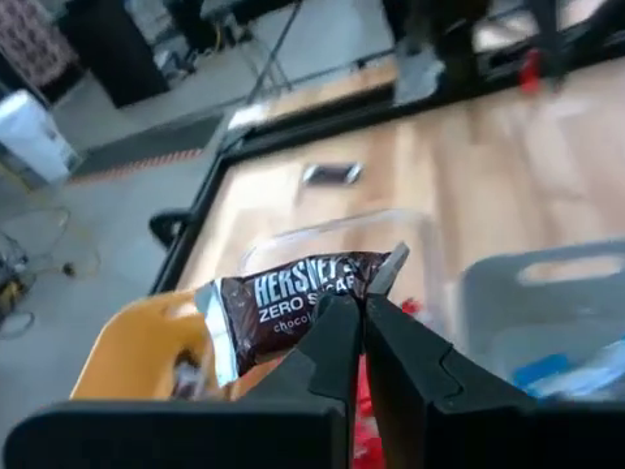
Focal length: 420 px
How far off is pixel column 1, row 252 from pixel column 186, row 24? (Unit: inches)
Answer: around 107.3 inches
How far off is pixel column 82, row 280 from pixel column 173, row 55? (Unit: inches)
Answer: around 115.4 inches
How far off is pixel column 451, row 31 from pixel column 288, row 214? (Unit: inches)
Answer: around 11.4 inches
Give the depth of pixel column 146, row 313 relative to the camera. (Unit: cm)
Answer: around 38.9 centimeters
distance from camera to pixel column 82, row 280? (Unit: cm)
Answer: around 239.7 centimeters
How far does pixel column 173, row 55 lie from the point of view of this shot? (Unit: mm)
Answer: around 4414 millimeters
